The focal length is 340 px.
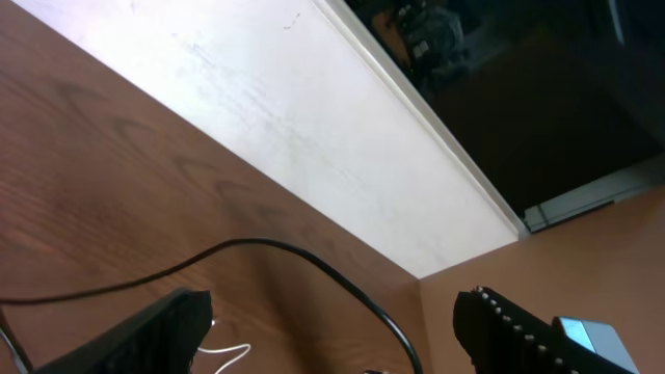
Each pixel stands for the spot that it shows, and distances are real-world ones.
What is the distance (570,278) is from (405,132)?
0.60 metres

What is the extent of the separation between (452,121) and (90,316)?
94.9cm

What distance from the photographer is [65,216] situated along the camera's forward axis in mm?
446

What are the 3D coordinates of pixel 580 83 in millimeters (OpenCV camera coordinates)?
(687, -291, 936)

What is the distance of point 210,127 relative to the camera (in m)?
0.70

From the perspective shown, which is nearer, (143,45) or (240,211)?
(143,45)

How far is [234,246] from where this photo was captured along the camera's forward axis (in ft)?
2.10

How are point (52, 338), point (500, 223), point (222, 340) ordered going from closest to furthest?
point (52, 338)
point (222, 340)
point (500, 223)

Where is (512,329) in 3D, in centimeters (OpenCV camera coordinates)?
(4.0, 3.2, 7.5)

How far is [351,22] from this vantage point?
22.54 inches

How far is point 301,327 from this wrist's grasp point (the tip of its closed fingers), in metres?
0.64

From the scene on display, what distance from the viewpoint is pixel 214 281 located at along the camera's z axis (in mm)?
574

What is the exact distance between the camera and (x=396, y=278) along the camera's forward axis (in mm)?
1062

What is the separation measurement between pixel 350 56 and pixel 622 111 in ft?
2.87

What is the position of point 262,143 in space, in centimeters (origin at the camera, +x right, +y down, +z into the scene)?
(-15.8, -9.4, 73.1)

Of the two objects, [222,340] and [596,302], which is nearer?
[222,340]

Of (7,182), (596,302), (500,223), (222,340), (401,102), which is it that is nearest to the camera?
(7,182)

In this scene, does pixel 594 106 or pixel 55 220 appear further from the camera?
pixel 594 106

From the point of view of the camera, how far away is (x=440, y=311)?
3.509ft

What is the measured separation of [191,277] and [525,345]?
0.56 meters

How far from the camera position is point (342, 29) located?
0.56m

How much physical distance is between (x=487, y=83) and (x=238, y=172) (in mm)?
732

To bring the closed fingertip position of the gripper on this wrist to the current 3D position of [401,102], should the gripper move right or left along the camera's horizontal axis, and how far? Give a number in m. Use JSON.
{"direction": "right", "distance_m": 0.131}

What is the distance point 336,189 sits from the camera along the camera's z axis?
836 mm

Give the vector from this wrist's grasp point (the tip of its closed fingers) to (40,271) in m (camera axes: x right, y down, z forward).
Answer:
(-0.354, 0.068, 0.306)

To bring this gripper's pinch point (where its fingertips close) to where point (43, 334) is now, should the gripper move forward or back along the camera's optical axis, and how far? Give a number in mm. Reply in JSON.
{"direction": "forward", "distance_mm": 284}

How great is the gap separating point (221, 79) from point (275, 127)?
13.9 centimetres
